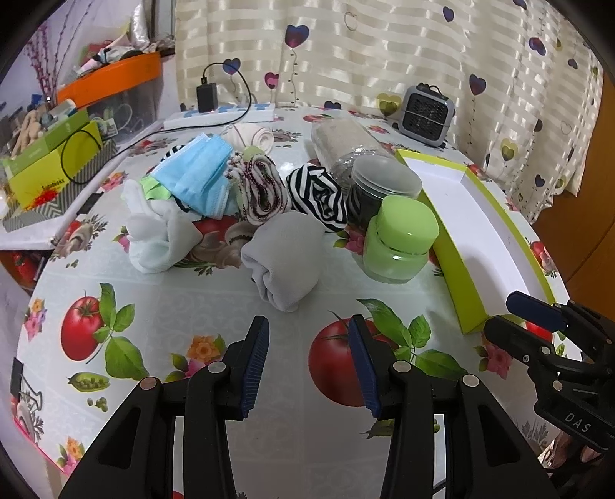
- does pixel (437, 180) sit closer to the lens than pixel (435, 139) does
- yes
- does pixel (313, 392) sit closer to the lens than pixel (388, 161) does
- yes
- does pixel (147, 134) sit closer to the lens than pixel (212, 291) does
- no
